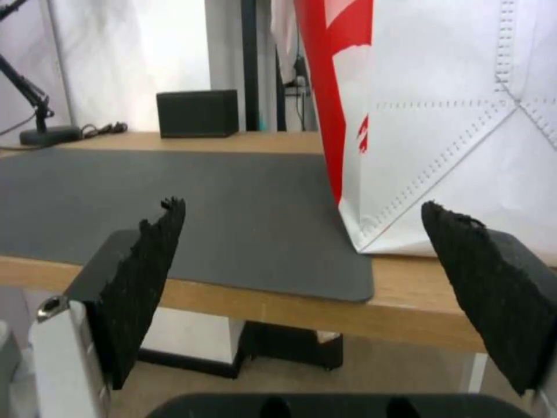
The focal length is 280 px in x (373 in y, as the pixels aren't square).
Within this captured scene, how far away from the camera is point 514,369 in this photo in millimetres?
81

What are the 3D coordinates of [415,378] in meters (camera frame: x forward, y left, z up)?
(1.208, -0.585, -0.549)

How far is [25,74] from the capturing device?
95.2cm

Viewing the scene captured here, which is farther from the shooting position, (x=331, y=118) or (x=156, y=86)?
(x=156, y=86)

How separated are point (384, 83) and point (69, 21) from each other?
1114 millimetres

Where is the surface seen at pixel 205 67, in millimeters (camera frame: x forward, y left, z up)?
(872, 233, 330)

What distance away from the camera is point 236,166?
21.17 inches

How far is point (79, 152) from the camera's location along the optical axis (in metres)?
0.693

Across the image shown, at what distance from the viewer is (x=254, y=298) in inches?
9.00

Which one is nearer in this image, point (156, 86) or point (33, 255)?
point (33, 255)

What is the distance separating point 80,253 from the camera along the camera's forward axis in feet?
0.970

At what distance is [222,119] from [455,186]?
65.1 centimetres

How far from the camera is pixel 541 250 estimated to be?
0.213 meters

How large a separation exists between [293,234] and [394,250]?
103 millimetres

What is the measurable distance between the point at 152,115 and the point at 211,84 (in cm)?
22.6

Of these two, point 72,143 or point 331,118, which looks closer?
point 331,118

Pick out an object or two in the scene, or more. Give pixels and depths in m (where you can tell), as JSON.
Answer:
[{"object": "takeout bag", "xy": [463, 116], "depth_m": 0.209}, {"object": "black box", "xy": [197, 112], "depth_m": 0.778}, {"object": "table", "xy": [406, 317], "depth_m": 0.202}, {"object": "dark grey mat", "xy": [191, 215]}]

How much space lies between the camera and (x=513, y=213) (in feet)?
0.701
